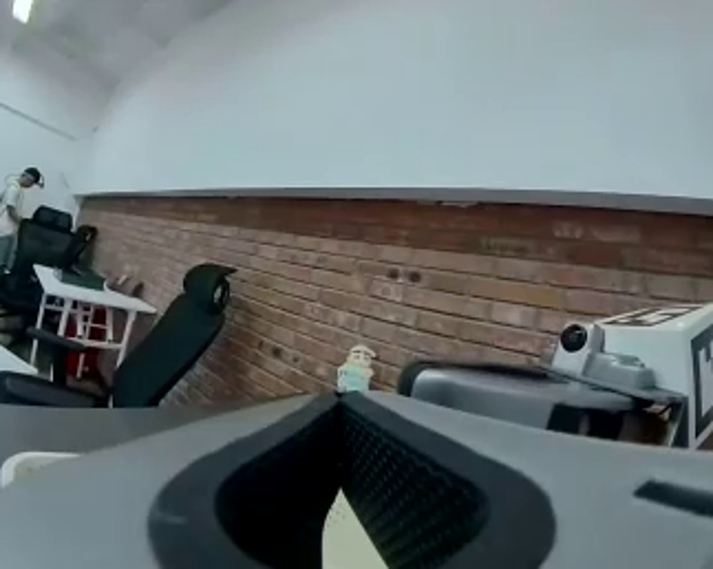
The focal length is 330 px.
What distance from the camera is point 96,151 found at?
299.7 cm

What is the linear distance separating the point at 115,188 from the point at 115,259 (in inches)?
22.85

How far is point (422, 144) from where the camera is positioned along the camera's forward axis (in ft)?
2.89

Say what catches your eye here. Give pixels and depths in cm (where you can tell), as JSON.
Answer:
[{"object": "black office chair", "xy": [164, 329], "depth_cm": 120.0}, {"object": "box", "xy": [360, 565]}]

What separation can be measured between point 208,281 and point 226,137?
2.525 ft

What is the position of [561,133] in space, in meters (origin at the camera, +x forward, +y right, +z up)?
(0.685, 0.501, 0.345)

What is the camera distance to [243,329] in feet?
4.34

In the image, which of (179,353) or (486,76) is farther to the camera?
(179,353)

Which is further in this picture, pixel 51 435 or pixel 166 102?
pixel 166 102

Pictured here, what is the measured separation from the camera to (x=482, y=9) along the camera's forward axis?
0.83m

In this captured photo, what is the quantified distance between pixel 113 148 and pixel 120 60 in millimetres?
1463

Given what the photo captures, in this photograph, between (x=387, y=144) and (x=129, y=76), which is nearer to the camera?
(x=387, y=144)

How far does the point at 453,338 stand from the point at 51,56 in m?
5.27

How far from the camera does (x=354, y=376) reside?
88.9cm

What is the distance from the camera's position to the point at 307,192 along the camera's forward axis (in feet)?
3.76

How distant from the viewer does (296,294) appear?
3.960ft

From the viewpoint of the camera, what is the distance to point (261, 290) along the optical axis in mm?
1309

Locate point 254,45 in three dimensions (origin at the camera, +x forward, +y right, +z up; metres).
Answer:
(1.498, -0.554, 1.315)
